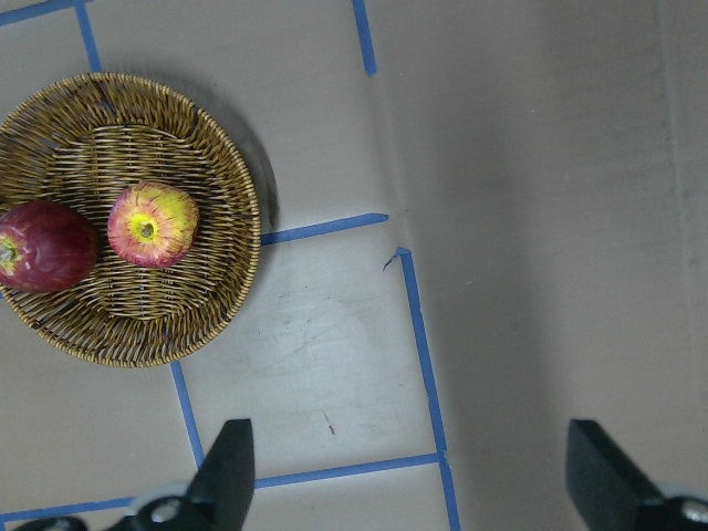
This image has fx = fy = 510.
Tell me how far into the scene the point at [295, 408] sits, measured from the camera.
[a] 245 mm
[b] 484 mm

b

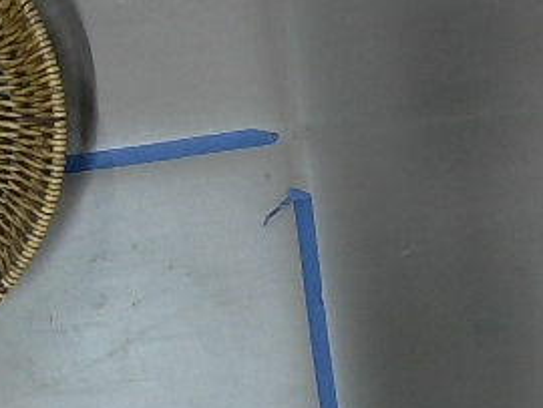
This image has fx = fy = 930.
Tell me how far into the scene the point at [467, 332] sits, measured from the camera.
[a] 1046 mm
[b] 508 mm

b

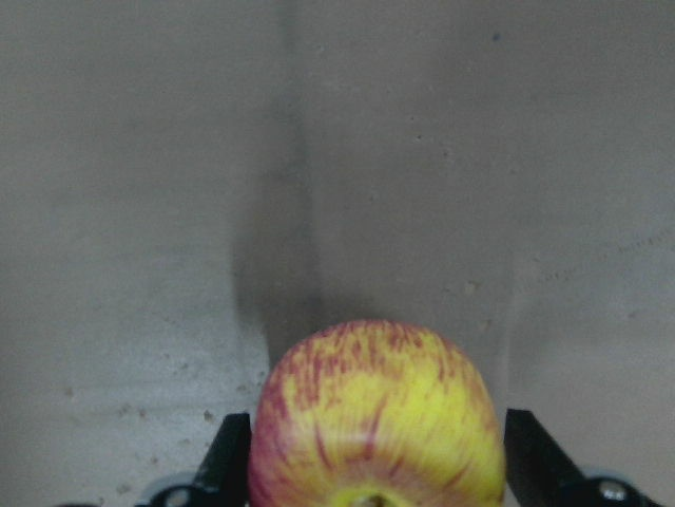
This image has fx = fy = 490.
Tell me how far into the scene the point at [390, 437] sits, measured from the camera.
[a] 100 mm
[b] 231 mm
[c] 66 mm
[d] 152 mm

a

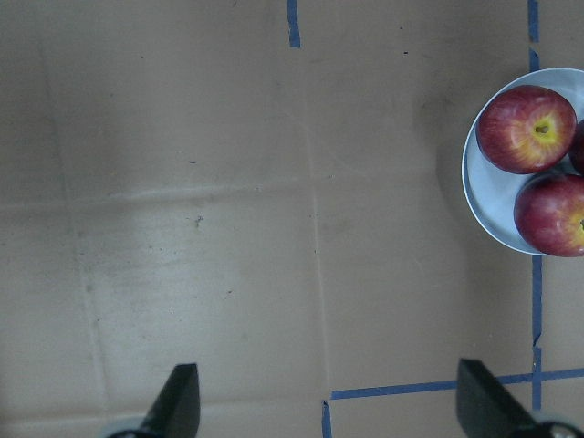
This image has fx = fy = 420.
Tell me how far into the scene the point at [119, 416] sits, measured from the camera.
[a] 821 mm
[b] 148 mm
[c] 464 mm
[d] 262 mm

c

